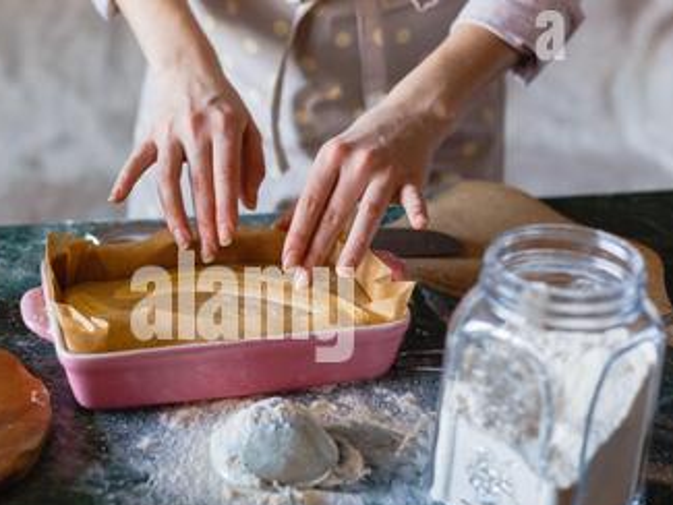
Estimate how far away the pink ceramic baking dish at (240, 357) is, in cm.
98.2
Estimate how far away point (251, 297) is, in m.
1.049
